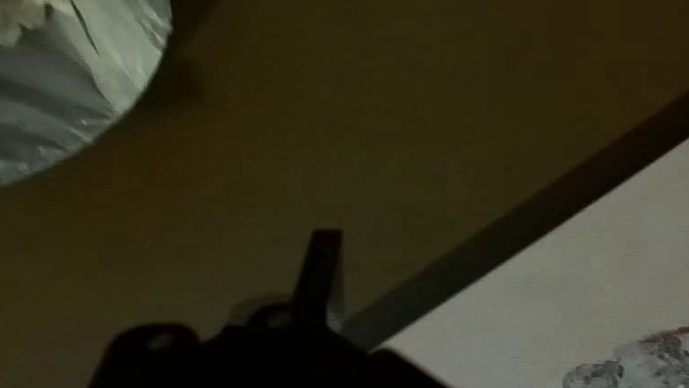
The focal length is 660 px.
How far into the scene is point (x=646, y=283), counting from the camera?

43.3 cm

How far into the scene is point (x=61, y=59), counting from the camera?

55.1 cm

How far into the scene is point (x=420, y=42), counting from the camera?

54.8 cm

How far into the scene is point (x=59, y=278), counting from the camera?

55.1 cm

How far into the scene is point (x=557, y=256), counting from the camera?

45.2 cm

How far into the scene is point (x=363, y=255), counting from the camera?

51.8 cm

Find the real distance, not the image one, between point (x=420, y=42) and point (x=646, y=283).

26.0 cm

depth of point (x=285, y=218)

53.4 cm

